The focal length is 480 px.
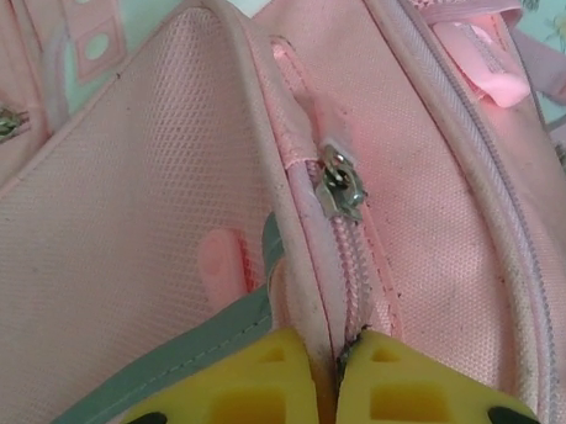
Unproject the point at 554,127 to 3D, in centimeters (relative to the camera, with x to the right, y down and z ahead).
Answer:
(14.7, -4.5, 24.6)

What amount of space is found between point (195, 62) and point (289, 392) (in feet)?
0.249

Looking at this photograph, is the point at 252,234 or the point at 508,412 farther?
the point at 252,234

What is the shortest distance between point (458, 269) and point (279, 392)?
0.165ft

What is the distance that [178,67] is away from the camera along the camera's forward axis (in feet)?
0.374

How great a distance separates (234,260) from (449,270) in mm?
49

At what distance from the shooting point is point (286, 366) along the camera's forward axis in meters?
0.078

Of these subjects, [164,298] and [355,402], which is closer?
[355,402]

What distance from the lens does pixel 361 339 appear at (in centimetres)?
8.6

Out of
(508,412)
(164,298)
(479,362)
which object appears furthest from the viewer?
(164,298)

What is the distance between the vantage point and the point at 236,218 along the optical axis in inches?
4.40

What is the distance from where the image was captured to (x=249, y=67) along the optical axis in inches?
3.88

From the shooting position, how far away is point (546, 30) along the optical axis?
0.253 m

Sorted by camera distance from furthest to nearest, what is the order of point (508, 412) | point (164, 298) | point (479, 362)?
point (164, 298) > point (479, 362) > point (508, 412)

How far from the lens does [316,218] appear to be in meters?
0.088

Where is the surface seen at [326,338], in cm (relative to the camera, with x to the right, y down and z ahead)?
(0.7, 2.0, 7.9)

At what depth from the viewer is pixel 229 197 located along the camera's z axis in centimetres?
11.1

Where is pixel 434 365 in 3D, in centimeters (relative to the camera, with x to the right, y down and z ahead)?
(2.4, 2.4, 7.6)

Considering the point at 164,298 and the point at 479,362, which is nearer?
the point at 479,362

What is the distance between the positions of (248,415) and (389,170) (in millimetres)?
60

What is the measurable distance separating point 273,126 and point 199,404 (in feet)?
0.169

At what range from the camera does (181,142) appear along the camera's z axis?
118 mm

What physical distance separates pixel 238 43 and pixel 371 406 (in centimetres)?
7.4
